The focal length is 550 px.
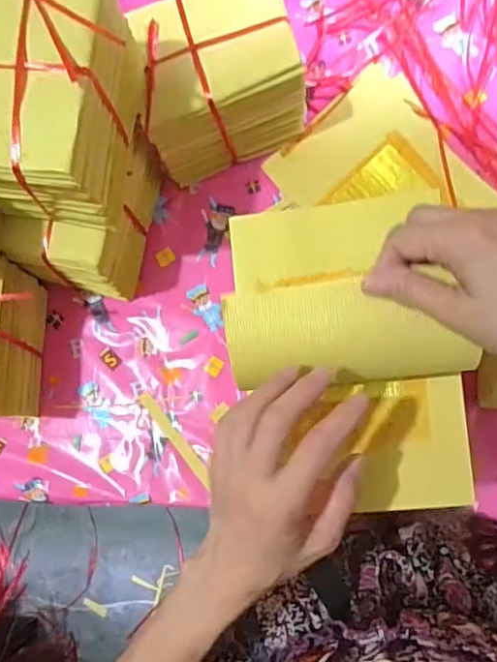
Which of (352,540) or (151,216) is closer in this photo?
(352,540)

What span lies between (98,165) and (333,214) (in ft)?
0.668

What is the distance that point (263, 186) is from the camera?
2.223 ft

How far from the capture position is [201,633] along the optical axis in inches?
12.81

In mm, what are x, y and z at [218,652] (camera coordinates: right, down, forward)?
(-25, 264, 420)

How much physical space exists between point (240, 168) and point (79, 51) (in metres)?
0.273

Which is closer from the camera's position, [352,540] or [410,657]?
[410,657]

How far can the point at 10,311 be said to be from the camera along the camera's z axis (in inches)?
22.67

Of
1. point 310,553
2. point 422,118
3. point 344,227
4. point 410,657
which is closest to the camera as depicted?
point 410,657

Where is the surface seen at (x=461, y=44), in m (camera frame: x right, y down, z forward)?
(0.240, -0.321, 0.680)

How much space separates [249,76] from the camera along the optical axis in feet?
1.827

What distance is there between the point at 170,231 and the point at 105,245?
0.454 ft

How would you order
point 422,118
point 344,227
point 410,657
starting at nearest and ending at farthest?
point 410,657, point 344,227, point 422,118

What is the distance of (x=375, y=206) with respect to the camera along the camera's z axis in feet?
1.406

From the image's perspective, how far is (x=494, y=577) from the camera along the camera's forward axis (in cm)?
40.5

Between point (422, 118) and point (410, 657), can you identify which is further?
point (422, 118)

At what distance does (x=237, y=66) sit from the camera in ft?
1.830

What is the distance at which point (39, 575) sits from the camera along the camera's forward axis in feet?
4.390

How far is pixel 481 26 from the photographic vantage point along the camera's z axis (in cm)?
67.7

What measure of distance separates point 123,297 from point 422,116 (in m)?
0.390

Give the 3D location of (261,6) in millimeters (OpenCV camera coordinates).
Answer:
(10, -303, 564)

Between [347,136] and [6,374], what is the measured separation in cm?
46.5

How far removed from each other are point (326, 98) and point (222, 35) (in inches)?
6.72
